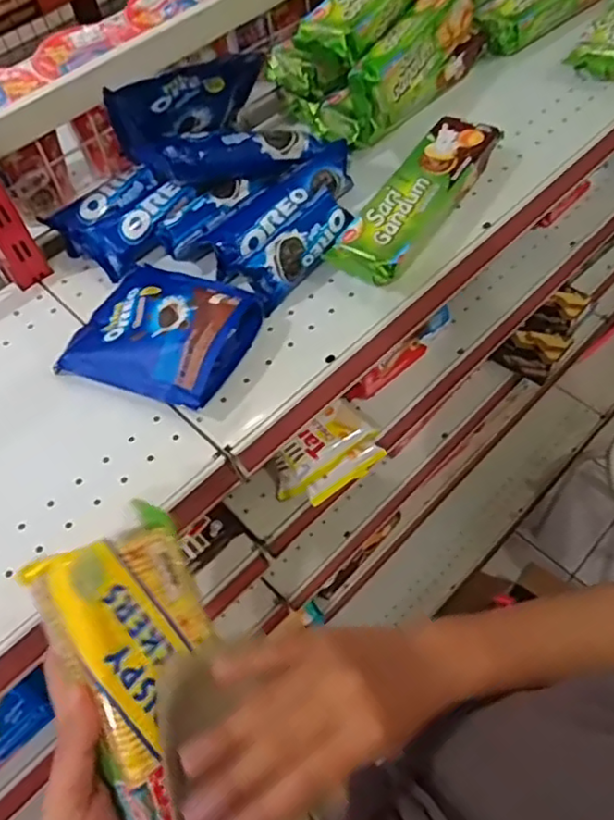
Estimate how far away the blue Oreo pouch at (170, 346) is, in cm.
52.5
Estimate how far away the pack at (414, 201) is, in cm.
58.0
